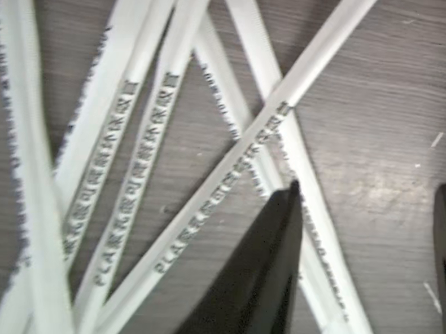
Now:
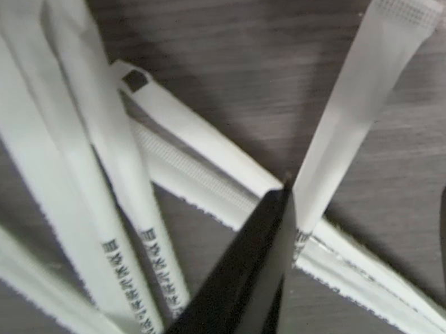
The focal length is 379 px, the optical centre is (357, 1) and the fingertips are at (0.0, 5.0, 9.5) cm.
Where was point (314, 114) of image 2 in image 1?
[311, 31]
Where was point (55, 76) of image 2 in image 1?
out of view
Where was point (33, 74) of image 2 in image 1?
out of view
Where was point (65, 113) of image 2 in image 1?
out of view
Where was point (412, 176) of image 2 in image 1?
[356, 105]
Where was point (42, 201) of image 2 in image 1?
[108, 37]
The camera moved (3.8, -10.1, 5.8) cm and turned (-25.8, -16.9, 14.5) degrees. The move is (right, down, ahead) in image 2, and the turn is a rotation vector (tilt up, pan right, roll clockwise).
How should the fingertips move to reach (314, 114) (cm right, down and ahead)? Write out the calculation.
Same point in image 1: (311, 31)
Lens distortion: small
Without the rotation = (311, 31) rotated by (25.8, 16.9, -14.5) degrees = (412, -150)
Disparity in y = -150 - 114 = -264 px
Pixels from centre = -150 - 1 = -151 px
Depth = (focal length * move down - pixels from centre * move ahead) / disparity = (379 * (-10.1) - (-151) * 5.8) / (-264) = (-3827.9 - (-875.8)) / (-264) = -2952.1 / (-264) = 11.2 cm
Right of the camera ≈ -1.3 cm
Down from the camera ≈ 3.1 cm
Offset = (right, down, depth) - fingertips = (-1.3, 3.1, 11.2) - (0.0, 5.0, 9.5) = (-1.3, -1.9, 1.7) cm
Would the fingertips close on that exact spot? no
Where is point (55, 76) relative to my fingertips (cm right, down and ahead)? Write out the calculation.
Same point in image 1: out of view, so can't triangulate
Depth ≈ 9.1 cm
Right of the camera = (x - centre x) * depth / focal length = (55 - 357) * 9.1 / 379 = -7.3 cm
Down from the camera = (y - centre y) * depth / focal length = (76 - 1) * 9.1 / 379 = 1.8 cm
Offset = (right, down, depth) - fingertips = (-7.3, 1.8, 9.1) - (0.0, 5.0, 9.5) = (-7.3, -3.2, -0.4) cm
Would the fingertips close on that exact spot? no
